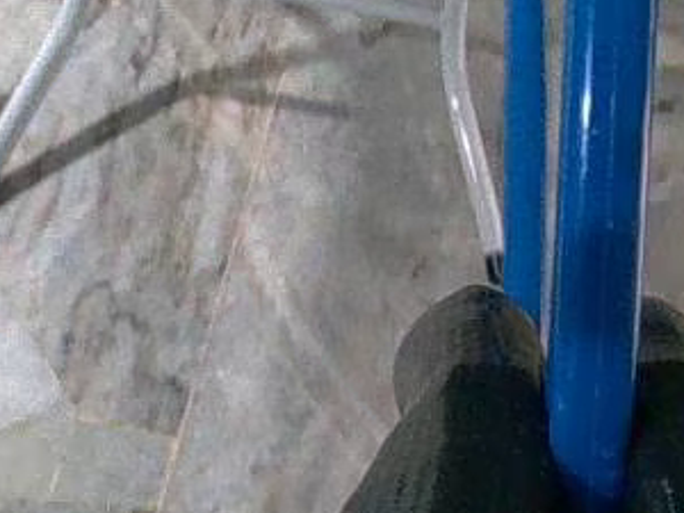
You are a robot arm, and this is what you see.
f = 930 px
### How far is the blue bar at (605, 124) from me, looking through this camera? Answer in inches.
That's 2.5 in.

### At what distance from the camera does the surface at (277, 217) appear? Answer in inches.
Its depth is about 34.7 in.

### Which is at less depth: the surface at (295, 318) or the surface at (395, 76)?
The nearer one is the surface at (295, 318).

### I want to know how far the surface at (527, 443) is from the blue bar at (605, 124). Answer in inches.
Around 0.9 in, point to point.

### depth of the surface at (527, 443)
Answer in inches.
I'd say 2.4 in.

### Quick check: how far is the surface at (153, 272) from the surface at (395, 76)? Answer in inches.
Approximately 12.4 in.

